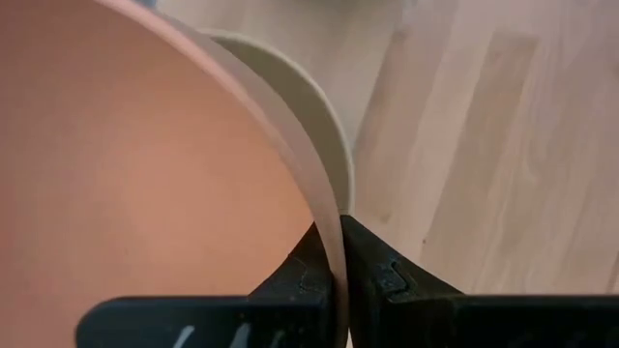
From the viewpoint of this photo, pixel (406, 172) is 36.7 centimeters away.
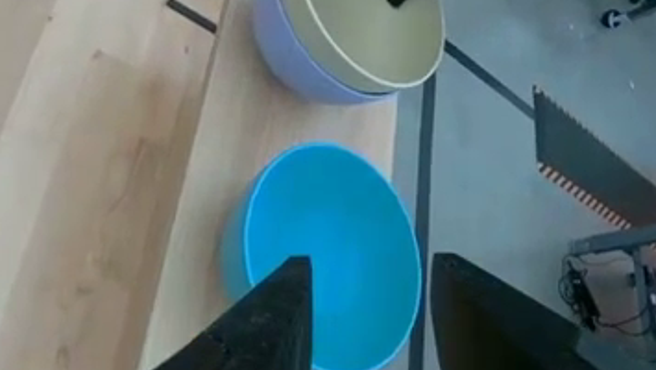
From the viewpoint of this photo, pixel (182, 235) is 39.5 centimeters away.
